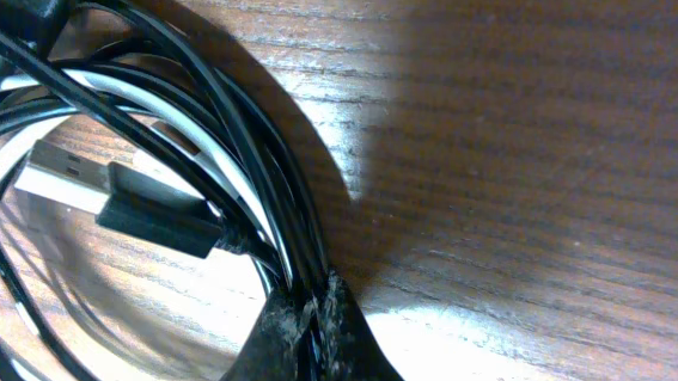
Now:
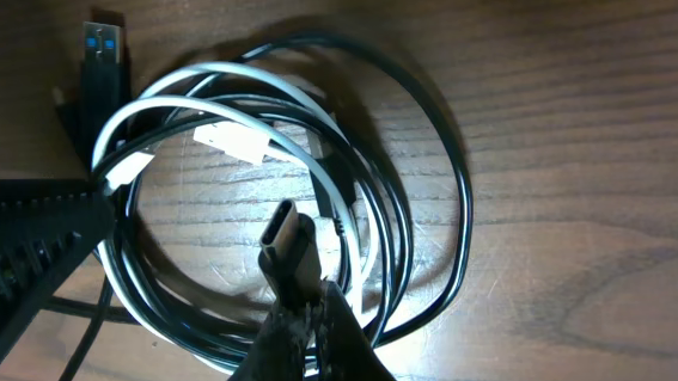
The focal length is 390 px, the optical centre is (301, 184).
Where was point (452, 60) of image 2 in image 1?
out of view
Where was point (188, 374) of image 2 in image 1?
out of view
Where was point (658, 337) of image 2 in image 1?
out of view
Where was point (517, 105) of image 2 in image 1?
out of view
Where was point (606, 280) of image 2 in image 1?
out of view
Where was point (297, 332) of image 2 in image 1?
on the gripper
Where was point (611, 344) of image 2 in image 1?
out of view
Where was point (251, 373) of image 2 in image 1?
on the gripper
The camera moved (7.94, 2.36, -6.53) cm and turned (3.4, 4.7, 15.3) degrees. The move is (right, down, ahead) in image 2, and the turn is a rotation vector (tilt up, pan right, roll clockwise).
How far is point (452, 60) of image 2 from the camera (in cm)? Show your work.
Match in image 1: out of view, so can't triangulate
Estimated depth ≈ 12.1 cm
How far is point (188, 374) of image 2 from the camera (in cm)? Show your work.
Match in image 1: out of view, so can't triangulate
Estimated depth ≈ 19.3 cm
